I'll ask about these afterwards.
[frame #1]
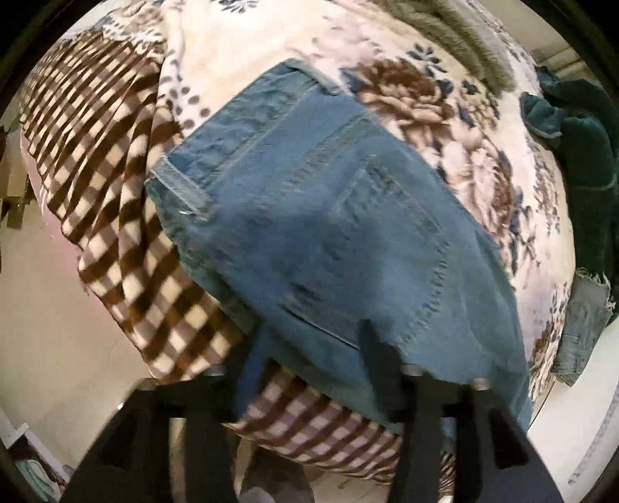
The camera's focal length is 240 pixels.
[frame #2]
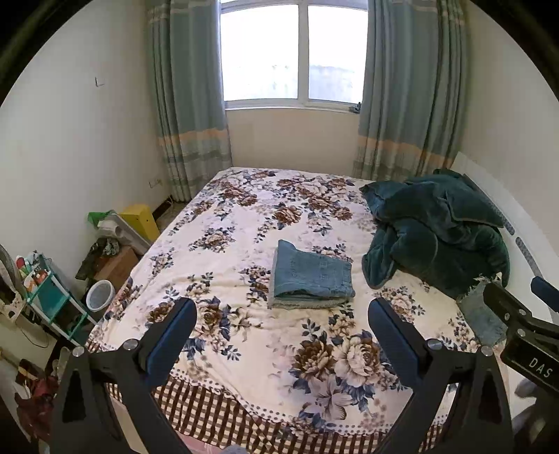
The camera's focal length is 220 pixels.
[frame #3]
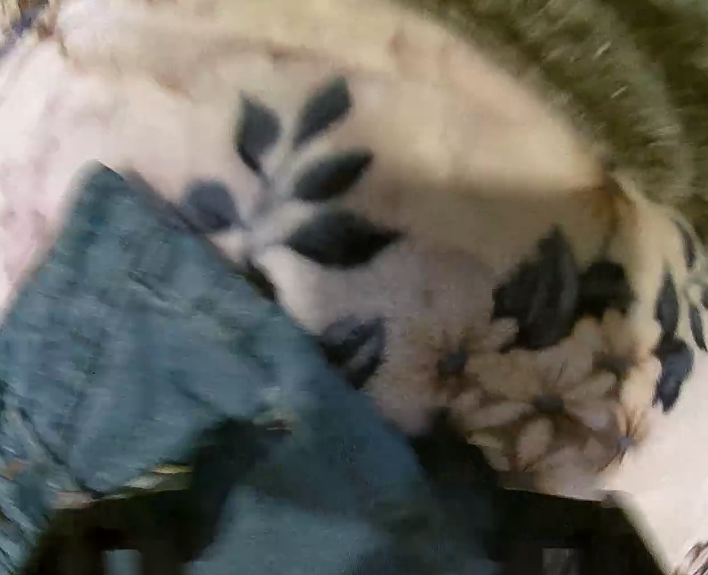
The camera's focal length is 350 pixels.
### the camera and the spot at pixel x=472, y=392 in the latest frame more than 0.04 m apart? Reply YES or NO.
YES

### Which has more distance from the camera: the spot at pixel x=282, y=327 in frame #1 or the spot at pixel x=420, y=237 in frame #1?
The farther one is the spot at pixel x=420, y=237 in frame #1.

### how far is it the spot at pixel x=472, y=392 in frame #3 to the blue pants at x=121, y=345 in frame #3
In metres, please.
roughly 0.118 m

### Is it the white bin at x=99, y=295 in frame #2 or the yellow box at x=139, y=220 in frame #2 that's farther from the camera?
The yellow box is further.

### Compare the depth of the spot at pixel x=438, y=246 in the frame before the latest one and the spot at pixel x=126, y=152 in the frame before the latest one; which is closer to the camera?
The spot at pixel x=438, y=246 in the frame before the latest one is closer to the camera.

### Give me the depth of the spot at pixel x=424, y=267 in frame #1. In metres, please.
The camera is 0.208 m from the spot at pixel x=424, y=267 in frame #1.

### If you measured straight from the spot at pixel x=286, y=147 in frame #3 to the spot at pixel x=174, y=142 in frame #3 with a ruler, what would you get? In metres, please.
Just about 0.040 m.

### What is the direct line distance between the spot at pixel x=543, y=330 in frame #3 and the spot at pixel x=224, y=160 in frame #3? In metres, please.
approx 0.112 m

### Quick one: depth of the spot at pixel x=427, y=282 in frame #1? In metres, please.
Maybe 0.208 m.

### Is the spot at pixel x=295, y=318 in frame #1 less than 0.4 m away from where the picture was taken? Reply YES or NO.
YES

